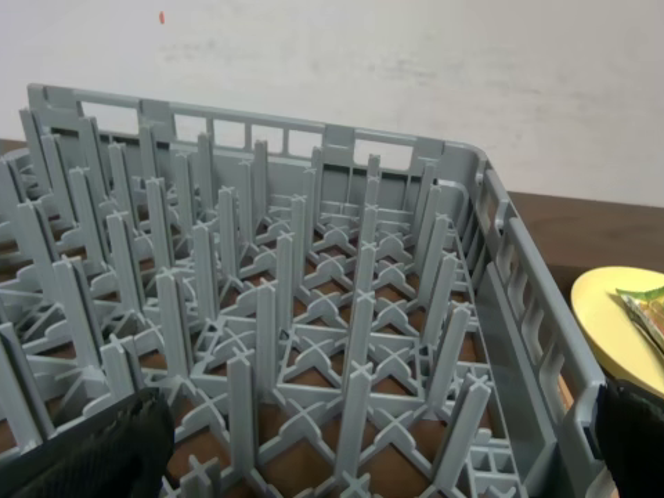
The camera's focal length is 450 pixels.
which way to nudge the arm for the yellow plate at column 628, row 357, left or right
Right.

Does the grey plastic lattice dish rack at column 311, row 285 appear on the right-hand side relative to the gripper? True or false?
False.

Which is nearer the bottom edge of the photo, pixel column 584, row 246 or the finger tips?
The finger tips.

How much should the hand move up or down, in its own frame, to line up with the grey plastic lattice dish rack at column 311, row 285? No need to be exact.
Down: 12 centimeters.

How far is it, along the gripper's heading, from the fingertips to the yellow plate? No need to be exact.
21 centimeters.

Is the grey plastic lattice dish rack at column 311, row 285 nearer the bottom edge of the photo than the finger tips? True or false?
False.

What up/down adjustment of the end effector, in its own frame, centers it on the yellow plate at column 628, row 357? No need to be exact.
Down: 16 centimeters.

